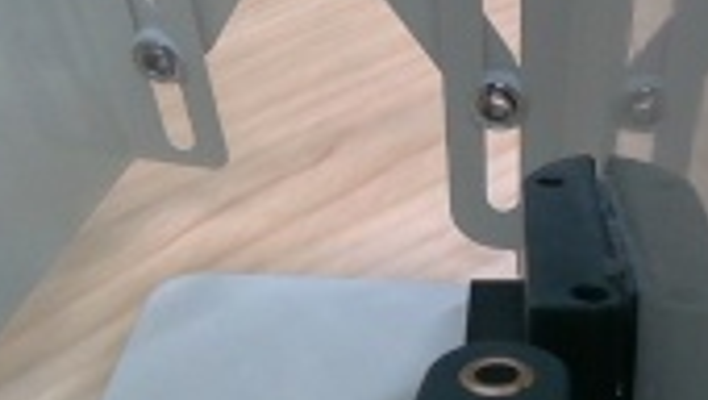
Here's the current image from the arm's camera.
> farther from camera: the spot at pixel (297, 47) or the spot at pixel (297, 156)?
The spot at pixel (297, 47) is more distant.
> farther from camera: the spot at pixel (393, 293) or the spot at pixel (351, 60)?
The spot at pixel (351, 60) is more distant.
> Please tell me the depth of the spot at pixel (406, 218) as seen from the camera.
It's about 21.6 cm away.
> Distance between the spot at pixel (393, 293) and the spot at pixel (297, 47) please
They're about 10.6 cm apart.
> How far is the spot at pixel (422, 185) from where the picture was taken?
It's about 22.5 cm away.
